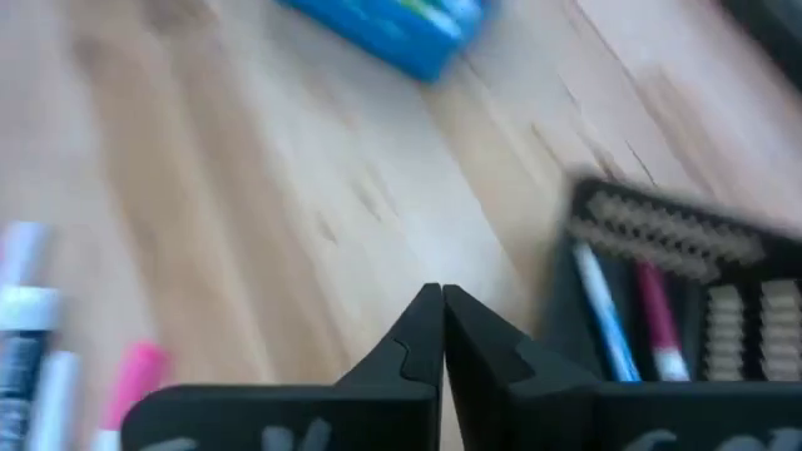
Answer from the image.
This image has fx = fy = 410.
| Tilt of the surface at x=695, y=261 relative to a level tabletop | 75° |
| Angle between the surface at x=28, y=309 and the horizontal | 57° |
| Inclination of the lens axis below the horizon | 72° |
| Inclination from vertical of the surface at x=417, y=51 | 10° |
